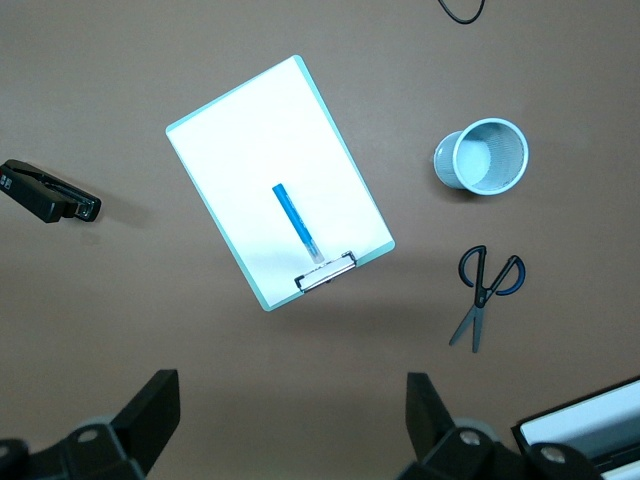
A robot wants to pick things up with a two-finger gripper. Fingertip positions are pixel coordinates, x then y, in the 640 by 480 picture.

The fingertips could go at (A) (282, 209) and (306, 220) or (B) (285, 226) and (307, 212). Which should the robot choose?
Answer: B

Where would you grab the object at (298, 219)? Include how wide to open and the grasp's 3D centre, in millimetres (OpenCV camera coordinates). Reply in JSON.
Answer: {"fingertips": [[285, 223], [306, 212]], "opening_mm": 36, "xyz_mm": [-39, -35, 567]}

